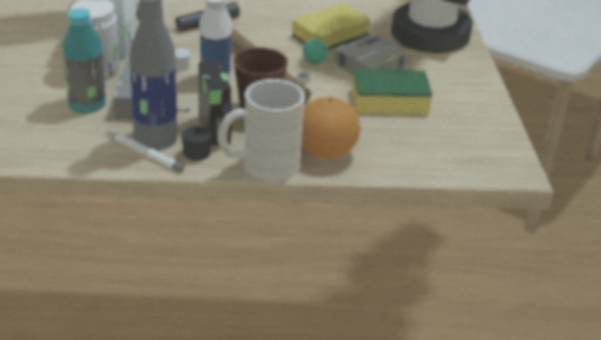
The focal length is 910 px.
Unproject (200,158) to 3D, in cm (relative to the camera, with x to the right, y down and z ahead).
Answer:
(-13.0, -1.4, 118.4)

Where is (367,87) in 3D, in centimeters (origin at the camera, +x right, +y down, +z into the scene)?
(9.1, -11.5, 128.9)

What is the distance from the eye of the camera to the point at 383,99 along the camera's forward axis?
1.286 m

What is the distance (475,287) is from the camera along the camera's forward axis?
2.178 meters

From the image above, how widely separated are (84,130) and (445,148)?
19.04 inches

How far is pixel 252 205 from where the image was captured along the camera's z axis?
92.59 inches

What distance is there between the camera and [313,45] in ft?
4.509

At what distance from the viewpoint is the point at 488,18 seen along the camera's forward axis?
7.375 feet

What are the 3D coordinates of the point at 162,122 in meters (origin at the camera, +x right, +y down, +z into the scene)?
(-0.179, -0.061, 1.174)

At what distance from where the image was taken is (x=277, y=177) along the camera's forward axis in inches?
45.65

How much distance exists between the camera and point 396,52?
54.55 inches

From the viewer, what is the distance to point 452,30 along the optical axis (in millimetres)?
1435

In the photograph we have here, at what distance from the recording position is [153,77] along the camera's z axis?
44.46 inches
